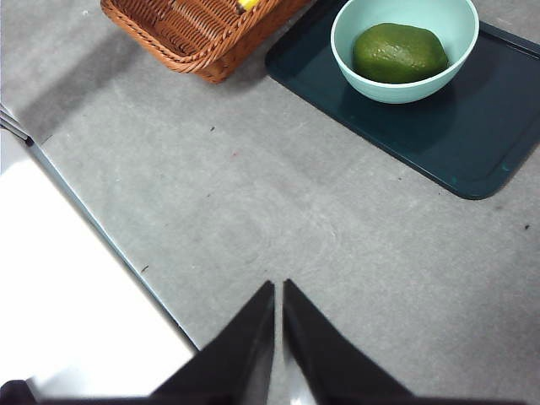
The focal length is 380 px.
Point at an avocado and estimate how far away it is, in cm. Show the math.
Pixel: (394, 54)
Edge pixels: (353, 53), (445, 53)
Span in the image = 445 - 353 = 92 px
Physical span ≈ 7.8 cm
Distance = focal length · physical span / span in the image = 380 · 7.8 / 92 = 32.2 cm
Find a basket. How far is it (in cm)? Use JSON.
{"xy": [199, 37], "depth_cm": 44.8}
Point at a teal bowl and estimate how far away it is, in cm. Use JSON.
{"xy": [452, 18], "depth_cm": 34.0}
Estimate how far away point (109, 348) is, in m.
0.335
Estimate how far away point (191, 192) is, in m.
0.380
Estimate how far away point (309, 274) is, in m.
0.323
